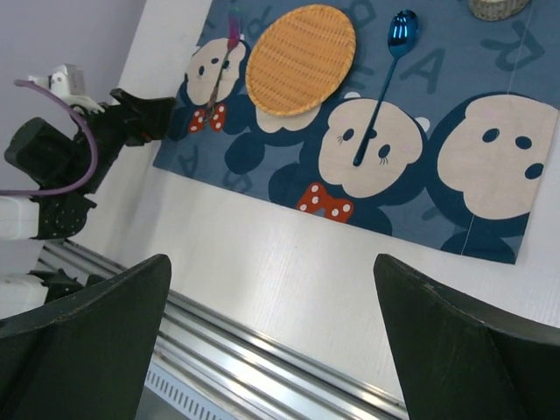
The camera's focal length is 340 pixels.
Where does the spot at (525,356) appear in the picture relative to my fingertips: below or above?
Below

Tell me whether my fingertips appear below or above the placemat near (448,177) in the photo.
Below

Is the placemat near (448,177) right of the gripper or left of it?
Right

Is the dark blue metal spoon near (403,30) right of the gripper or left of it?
Right

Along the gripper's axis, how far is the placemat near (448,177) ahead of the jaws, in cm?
Roughly 20.1 cm

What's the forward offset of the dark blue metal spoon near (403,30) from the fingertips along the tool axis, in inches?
Roughly 14.7 in

